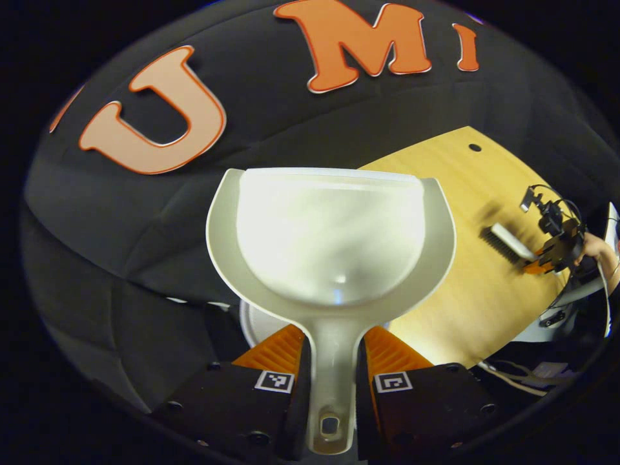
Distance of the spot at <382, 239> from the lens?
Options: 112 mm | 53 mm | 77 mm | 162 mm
162 mm
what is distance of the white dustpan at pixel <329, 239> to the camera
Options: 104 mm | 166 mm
166 mm
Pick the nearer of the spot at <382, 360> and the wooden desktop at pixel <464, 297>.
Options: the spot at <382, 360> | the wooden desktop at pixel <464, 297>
the spot at <382, 360>
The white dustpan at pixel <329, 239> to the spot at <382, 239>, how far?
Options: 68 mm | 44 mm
44 mm
